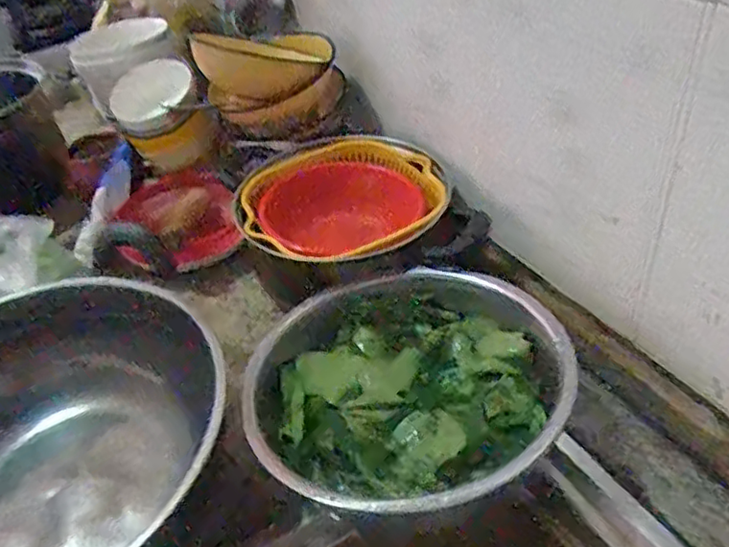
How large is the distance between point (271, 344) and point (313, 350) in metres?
0.04

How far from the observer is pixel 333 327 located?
0.62m

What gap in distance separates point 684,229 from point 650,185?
0.04 metres

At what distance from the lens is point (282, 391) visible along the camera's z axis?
57.2cm

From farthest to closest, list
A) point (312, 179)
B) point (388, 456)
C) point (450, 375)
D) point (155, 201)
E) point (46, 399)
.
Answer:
point (155, 201)
point (312, 179)
point (46, 399)
point (450, 375)
point (388, 456)

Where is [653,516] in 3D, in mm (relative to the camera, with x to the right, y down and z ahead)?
(242, 204, 541)

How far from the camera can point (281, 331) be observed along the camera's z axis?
0.61 meters

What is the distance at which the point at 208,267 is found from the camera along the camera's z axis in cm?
80.9

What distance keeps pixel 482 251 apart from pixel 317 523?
303mm

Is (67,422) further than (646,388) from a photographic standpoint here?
Yes

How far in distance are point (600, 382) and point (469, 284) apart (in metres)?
0.15

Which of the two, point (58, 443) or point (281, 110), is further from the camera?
point (281, 110)

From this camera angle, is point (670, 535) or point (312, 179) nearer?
point (670, 535)

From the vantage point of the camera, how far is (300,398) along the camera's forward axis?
57.2cm

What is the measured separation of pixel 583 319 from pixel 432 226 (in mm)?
176

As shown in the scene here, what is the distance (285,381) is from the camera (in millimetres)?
580

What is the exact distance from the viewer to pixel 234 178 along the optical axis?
2.668 feet

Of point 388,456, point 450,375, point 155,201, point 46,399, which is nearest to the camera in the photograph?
point 388,456

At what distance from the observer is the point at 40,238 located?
2.583 feet

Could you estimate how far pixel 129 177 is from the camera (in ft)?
2.77

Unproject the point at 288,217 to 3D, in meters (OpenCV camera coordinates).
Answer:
(-0.093, -0.069, 0.791)

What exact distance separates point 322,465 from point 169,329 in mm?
264

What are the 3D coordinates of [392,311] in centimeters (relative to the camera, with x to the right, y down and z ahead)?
(2.8, 3.7, 62.9)
